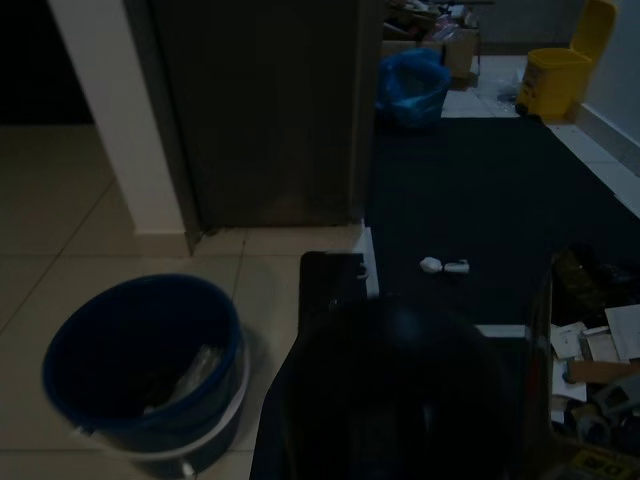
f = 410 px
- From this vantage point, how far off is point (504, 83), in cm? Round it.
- 212 centimetres.
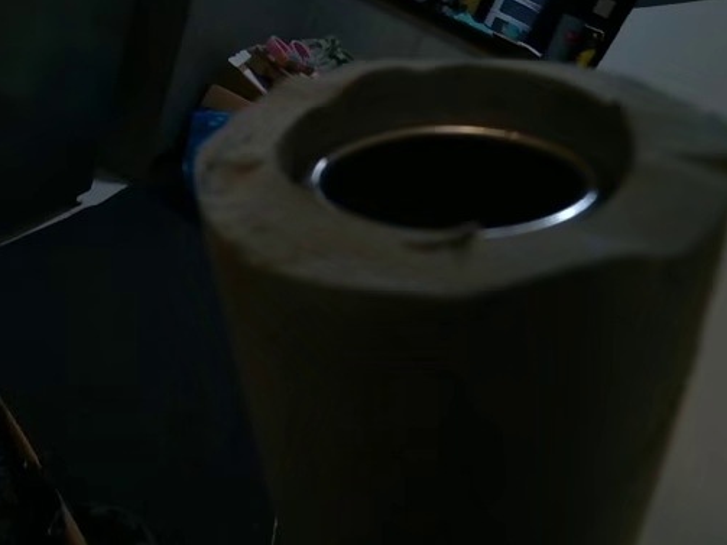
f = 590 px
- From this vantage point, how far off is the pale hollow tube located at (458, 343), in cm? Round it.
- 6 centimetres.
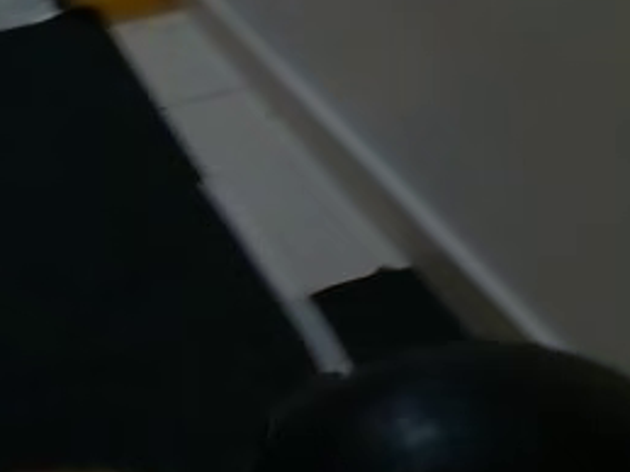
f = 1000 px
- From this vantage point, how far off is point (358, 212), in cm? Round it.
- 123 centimetres.
